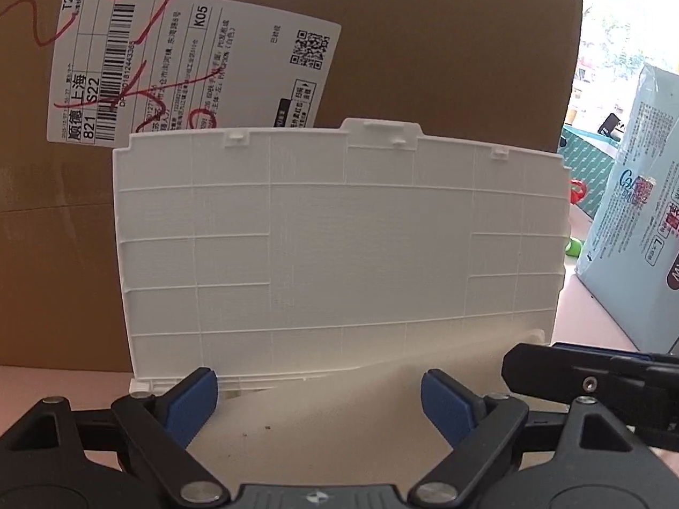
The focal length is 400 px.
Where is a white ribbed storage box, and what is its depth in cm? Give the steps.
Pixel: (273, 256)
Edge pixels: (337, 129), (353, 366)
Size in the image = sqrt((353 - 337)**2 + (366 - 129)**2) = 238 px
Real size ~ 10.0 cm
Distance from the camera = focal length * real size / size in the image = 400 * 10.0 / 238 = 16.8 cm
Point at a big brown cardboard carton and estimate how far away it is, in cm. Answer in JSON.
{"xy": [458, 40], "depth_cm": 15.9}
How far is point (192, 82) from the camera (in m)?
0.158
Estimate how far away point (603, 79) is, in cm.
277.9
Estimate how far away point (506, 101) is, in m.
0.179
